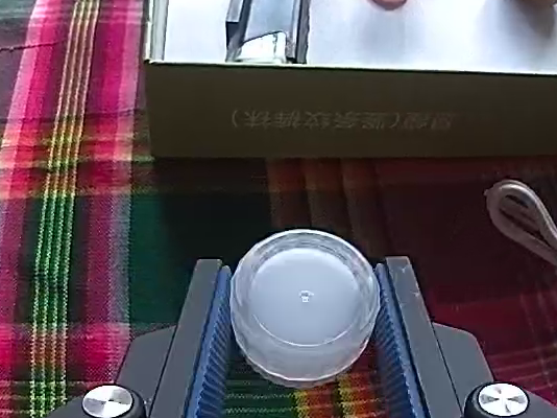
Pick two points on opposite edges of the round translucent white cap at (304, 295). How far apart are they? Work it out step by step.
Real size ≈ 2.9 cm
Edge pixels: (304, 230), (304, 387)
Apparent size = 387 − 230 = 157 px
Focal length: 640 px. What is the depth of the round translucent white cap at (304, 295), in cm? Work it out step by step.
Distance from the camera = focal length × real size / apparent size = 640 × 2.9 / 157 = 11.8 cm
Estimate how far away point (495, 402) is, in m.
0.077
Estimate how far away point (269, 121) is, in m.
0.162
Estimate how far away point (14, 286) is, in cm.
14.3
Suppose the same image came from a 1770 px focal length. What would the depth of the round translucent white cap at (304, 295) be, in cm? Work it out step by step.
Distance from the camera = focal length × real size / apparent size = 1770 × 2.9 / 157 = 32.7 cm
